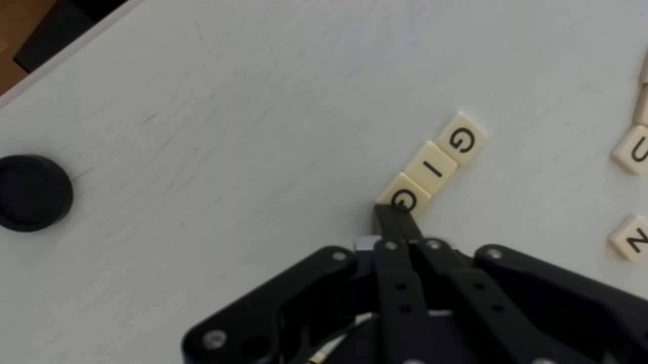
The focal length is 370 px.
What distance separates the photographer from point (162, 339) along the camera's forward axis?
0.560 feet

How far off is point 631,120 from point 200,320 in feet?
0.740

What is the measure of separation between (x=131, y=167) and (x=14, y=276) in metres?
0.068

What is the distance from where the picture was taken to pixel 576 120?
0.176 meters

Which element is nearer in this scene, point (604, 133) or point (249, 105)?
point (249, 105)

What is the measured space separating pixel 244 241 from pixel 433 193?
9.0 cm

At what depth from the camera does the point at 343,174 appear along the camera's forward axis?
167 millimetres

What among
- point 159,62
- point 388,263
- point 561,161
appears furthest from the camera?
point 561,161

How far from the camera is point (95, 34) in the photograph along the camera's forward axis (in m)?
0.146

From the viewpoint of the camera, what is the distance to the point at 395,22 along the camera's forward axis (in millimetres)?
158

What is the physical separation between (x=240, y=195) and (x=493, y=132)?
11.9 cm

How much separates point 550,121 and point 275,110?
0.128m

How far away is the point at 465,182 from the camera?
6.89 inches

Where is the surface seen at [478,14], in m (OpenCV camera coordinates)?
(0.066, -0.074, 0.162)

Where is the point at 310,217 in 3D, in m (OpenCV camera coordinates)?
(-0.007, 0.015, 0.169)

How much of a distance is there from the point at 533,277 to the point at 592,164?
0.350 ft

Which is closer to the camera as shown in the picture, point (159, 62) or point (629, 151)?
point (159, 62)

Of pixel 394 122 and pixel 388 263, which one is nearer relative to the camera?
pixel 388 263

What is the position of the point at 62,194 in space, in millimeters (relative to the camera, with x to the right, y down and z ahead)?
(-108, 4, 152)

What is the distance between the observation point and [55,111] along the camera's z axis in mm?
149

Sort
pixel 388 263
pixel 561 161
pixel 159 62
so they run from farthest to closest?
pixel 561 161 > pixel 159 62 > pixel 388 263

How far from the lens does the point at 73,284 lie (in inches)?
6.36

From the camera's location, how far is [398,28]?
0.159m
